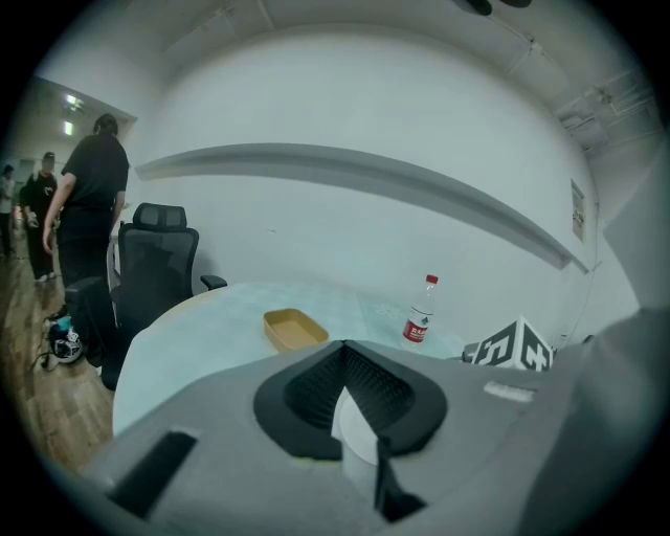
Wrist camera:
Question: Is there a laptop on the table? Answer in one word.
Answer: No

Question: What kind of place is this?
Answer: It is an indoor room with white walls, a wood-look floor and a pale table.

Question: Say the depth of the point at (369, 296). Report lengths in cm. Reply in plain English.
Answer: The depth is 85.0 centimetres.

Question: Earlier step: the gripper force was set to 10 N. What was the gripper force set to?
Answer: The gripper force was set to 10 N.

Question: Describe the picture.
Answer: A fisheye view over a gripper shows a pale table with a tan tray, a red-capped bottle and a black-and-white patterned block, with an office chair and people standing at the left.

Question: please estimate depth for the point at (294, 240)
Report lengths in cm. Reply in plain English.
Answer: 94.4 centimetres, roughly.

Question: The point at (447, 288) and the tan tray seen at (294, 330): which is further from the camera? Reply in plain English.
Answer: the point at (447, 288)

